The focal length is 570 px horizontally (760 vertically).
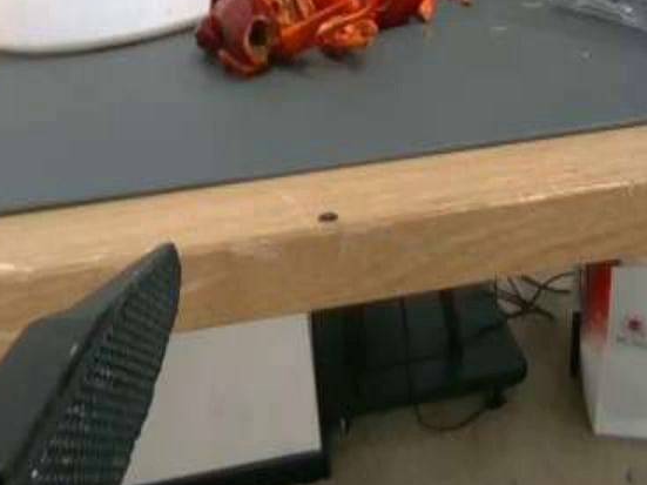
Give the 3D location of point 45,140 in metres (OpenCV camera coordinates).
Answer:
(-0.114, -0.032, 0.241)

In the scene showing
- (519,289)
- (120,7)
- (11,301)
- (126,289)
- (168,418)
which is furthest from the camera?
(519,289)

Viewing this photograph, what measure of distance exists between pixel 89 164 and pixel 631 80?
0.219 meters

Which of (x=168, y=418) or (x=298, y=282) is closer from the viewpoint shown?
(x=298, y=282)

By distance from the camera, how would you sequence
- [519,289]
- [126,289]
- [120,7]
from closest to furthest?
[126,289] < [120,7] < [519,289]

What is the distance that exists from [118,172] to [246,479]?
95.1cm

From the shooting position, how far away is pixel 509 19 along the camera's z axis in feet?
1.044

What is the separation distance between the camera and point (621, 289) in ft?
3.217

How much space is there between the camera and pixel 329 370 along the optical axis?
3.957ft

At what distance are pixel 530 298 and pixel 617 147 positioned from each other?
1313 millimetres

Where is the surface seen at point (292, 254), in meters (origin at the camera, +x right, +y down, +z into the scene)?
(-0.009, 0.002, 0.172)

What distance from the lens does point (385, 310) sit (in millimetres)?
1322

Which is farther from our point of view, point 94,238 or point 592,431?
point 592,431

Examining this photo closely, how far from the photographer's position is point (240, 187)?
195mm

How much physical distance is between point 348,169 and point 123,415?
115 millimetres

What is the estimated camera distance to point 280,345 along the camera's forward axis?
3.277ft

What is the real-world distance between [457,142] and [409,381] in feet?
3.287

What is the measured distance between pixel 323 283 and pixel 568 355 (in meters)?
1.241

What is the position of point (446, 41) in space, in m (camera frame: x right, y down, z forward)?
(0.067, -0.081, 0.298)

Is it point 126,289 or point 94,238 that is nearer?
point 126,289

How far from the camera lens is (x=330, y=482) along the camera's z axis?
1104 mm

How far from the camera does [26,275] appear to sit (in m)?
0.169

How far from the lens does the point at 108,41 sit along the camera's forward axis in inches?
13.69
